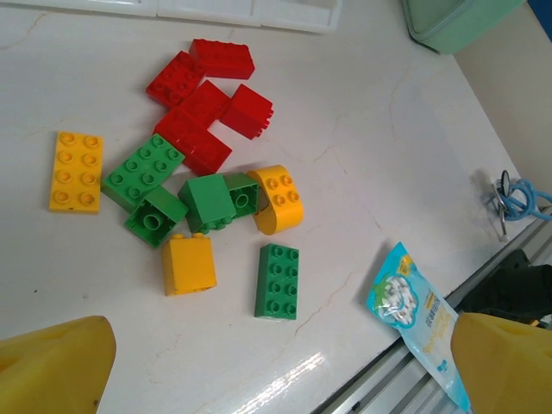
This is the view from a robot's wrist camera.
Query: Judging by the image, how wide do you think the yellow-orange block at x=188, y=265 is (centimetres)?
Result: Probably around 3.8 cm.
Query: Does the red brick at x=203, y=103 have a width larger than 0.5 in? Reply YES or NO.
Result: YES
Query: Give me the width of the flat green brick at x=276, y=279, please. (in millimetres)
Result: The flat green brick at x=276, y=279: about 37 mm.
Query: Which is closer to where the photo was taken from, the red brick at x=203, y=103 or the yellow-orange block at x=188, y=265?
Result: The yellow-orange block, I think.
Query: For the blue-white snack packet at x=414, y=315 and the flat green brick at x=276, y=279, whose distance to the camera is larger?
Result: the blue-white snack packet
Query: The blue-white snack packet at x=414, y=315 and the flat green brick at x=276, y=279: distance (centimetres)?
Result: My estimate is 17.5 cm.
